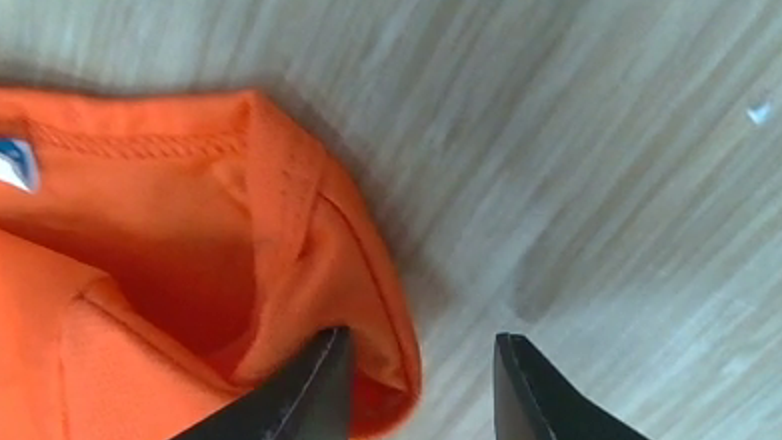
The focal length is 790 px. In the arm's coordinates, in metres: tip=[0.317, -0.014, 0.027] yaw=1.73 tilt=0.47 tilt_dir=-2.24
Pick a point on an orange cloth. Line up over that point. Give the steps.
Orange cloth: pixel (59, 327)
Where the gripper would land: (443, 313)
Offset right in the picture ≈ -0.090 m
Offset up in the picture ≈ -0.015 m
Picture right, in the arm's axes = (cos(yaw), sin(yaw)) = (cos(1.73), sin(1.73)) = (-0.159, 0.987)
Picture up, in the arm's axes = (-sin(yaw), cos(yaw)) = (-0.987, -0.159)
Move = offset right × picture right + offset up × picture up = -0.090 × (-0.159, 0.987) + (-0.015) × (-0.987, -0.159) = (0.029, -0.086) m
Goal = tip + move = (0.317, -0.014) + (0.029, -0.086) = (0.346, -0.100) m
Distance to move = √(0.029² + (-0.086)²) = 0.091 m
Lined up before moving (within 0.02 m)? 0.091 ≥ 0.02, so no
